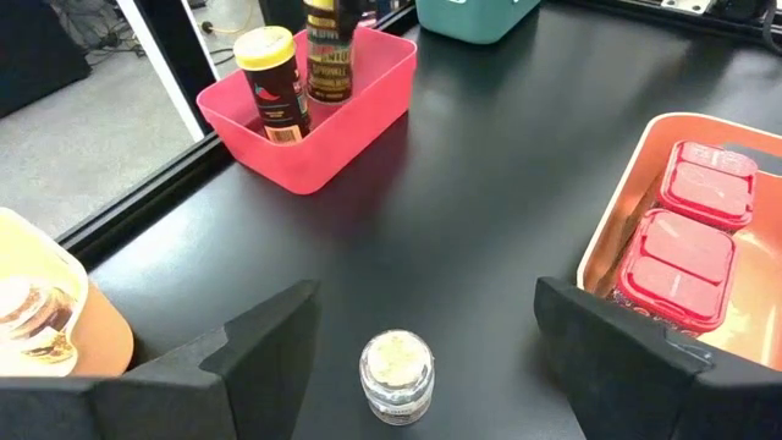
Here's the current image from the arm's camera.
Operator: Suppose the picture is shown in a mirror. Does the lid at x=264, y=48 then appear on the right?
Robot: yes
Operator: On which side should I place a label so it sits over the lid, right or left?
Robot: left
